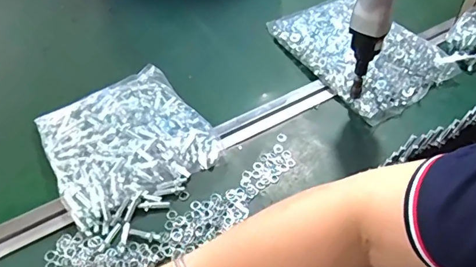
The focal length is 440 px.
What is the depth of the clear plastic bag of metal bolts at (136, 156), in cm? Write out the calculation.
Edges: (62, 202), (206, 120)
Real size ≈ 22.2 cm
Apparent size = sqrt((206 - 62)^2 + (202 - 120)^2) = 166 px
Depth = focal length * real size / apparent size = 440 * 22.2 / 166 = 58.8 cm
